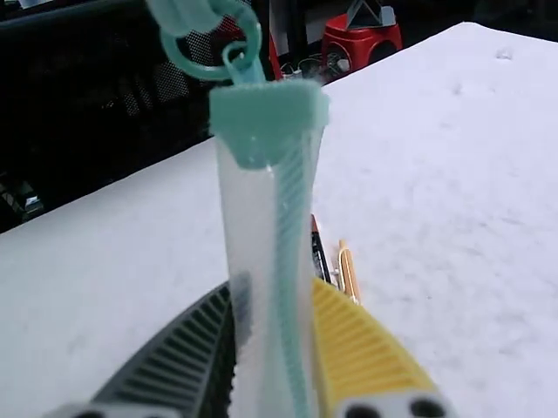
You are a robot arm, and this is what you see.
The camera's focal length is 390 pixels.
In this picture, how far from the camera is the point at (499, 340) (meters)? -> approximately 0.28 meters
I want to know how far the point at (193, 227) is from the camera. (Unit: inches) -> approximately 17 inches
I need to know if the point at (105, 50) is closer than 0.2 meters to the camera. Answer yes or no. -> no
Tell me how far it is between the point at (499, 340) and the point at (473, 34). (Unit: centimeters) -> approximately 60 centimeters
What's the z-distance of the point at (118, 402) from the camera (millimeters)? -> approximately 87 millimeters
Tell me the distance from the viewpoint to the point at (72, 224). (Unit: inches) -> approximately 19 inches
